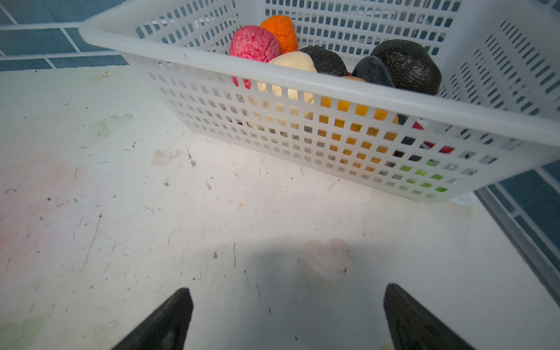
Does the end effector need a leftward or rightward shift to align with the white perforated basket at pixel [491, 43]? Tell me briefly.
Answer: Right, as far as I can tell.
Would a 3.1 in advance of the TCP along its approach vector fall short of the white perforated basket? (Y/N)
Answer: Y
Homework: given the wrist camera view, must the robot's hand move up or down to point directly at the white perforated basket? Tell me briefly.
Answer: Head up to aim at the white perforated basket.
